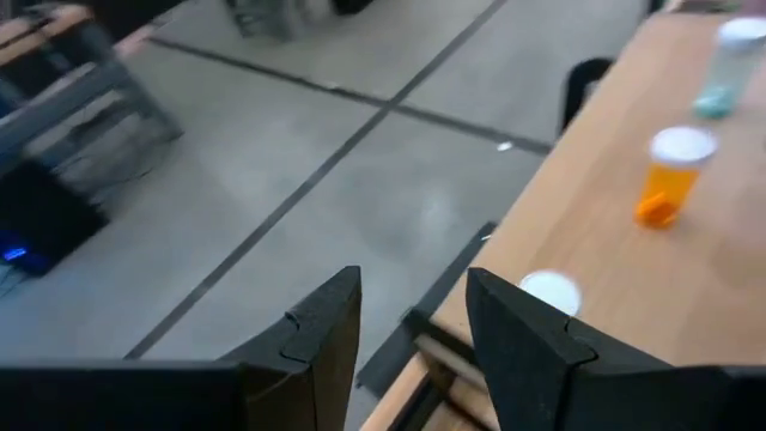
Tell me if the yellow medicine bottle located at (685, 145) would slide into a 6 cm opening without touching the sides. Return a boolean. true
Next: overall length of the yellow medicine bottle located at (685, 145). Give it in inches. 2.6 in
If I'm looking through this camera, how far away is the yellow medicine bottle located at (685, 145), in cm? 19.9 cm
